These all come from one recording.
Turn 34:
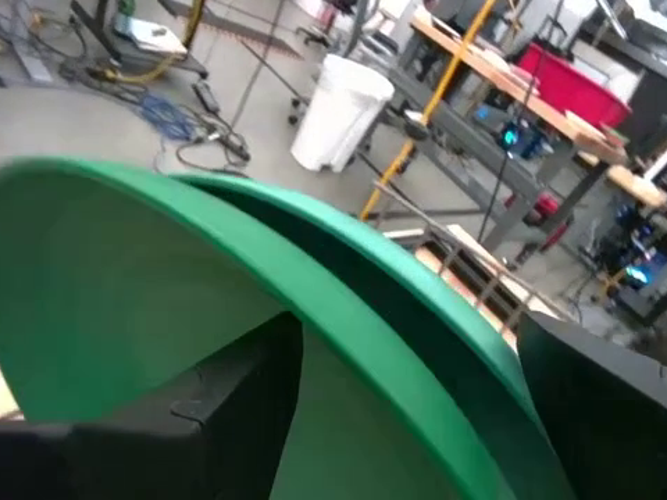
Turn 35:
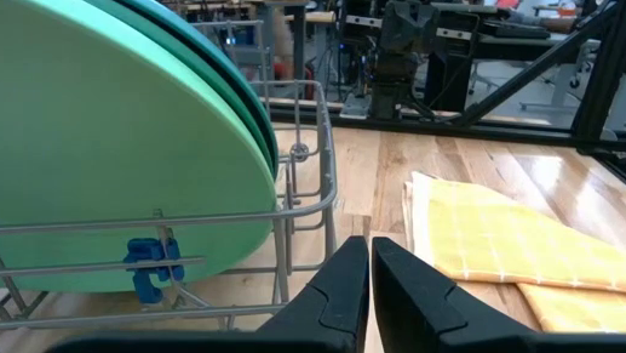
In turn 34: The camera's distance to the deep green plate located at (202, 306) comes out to 0.15 m.
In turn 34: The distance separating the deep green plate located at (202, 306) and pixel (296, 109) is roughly 3.44 m.
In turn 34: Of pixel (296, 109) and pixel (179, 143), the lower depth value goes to pixel (179, 143).
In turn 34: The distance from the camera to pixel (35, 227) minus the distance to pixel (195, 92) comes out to -2.64 m.
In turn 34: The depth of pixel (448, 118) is 2.37 m.
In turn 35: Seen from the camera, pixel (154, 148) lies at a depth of 0.18 m.
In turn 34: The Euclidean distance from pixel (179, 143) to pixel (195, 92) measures 0.65 m.
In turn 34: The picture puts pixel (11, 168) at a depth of 0.13 m.
